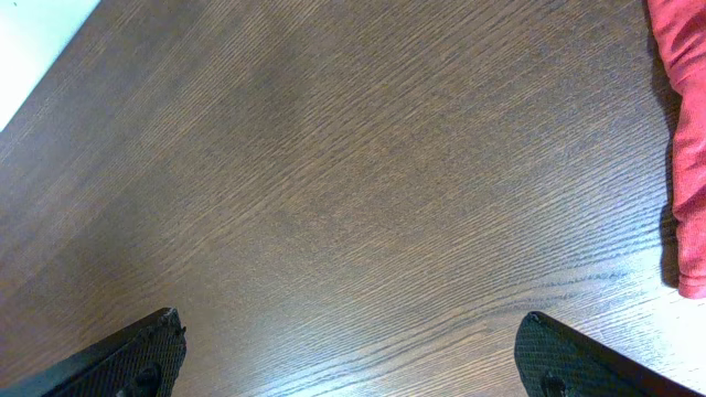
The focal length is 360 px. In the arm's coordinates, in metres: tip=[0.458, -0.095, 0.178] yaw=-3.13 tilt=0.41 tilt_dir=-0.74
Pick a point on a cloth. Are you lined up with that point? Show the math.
Cloth: pixel (682, 66)
Where the gripper would land: (425, 208)
Offset right in the picture ≈ 0.140 m
Offset up in the picture ≈ 0.091 m
Picture right, in the arm's axes = (cos(yaw), sin(yaw)) = (cos(-3.13), sin(-3.13)) = (-1.000, -0.012)
Picture up, in the arm's axes = (-sin(yaw), cos(yaw)) = (0.012, -1.000)
Move = offset right × picture right + offset up × picture up = 0.140 × (-1.000, -0.012) + 0.091 × (0.012, -1.000) = (-0.139, -0.093) m
New position = tip + move = (0.458, -0.095) + (-0.139, -0.093) = (0.319, -0.188) m
Length of the move = √((-0.139)² + (-0.093)²) = 0.167 m
Lined up (within 0.02 m)? 0.167 ≥ 0.02, so no
